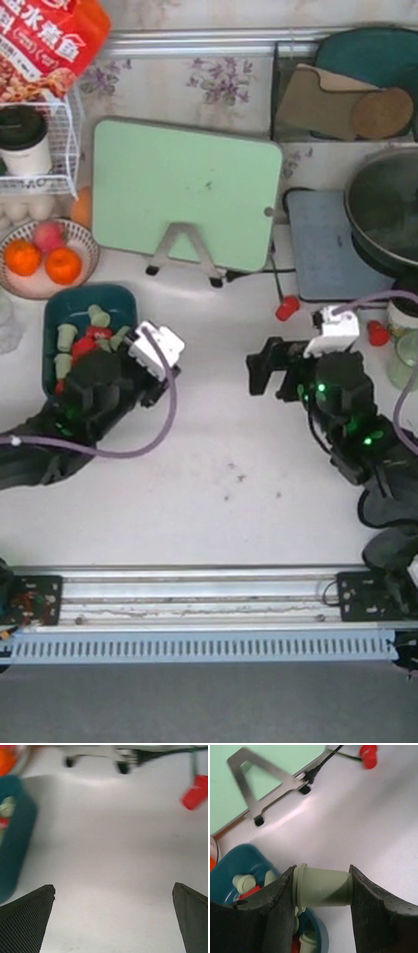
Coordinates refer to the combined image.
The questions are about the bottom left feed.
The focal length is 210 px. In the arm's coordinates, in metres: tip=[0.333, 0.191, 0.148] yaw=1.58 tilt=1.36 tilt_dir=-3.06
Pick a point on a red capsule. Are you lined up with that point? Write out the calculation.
Red capsule: pixel (198, 791)
Spot straight below the gripper: (147, 925)
Error right in the image: about 0.092 m
Error up in the image: about 0.165 m
Image right, in the arm's axes = (cos(yaw), sin(yaw)) = (cos(1.58), sin(1.58)) = (-0.009, 1.000)
Image up, in the arm's axes = (-sin(yaw), cos(yaw)) = (-1.000, -0.009)
Move = error right * image right + error up * image up = 0.092 * (-0.009, 1.000) + 0.165 * (-1.000, -0.009) = (-0.166, 0.091) m
Goal = tip + move = (0.333, 0.191) + (-0.166, 0.091) = (0.167, 0.282) m
Length of the move = sqrt((-0.166)^2 + 0.091^2) = 0.189 m
Lined up (within 0.02 m)? 0.189 >= 0.02, so no
